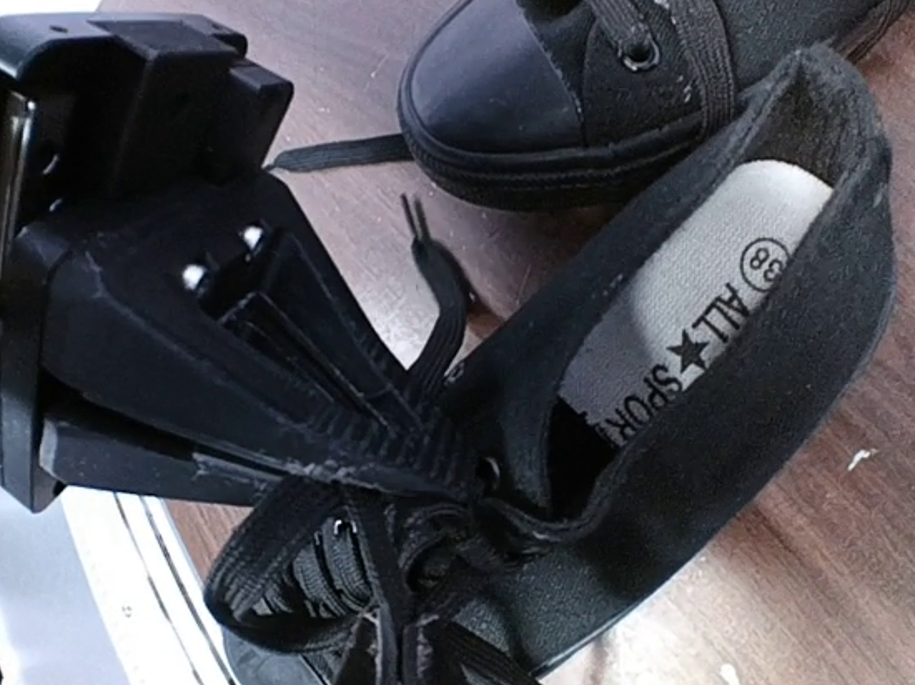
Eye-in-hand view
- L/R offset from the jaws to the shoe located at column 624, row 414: Right by 6 centimeters
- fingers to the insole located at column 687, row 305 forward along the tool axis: 5 centimeters
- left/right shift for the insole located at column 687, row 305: Right by 7 centimeters
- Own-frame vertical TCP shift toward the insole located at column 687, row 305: Up
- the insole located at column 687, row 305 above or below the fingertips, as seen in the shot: Above
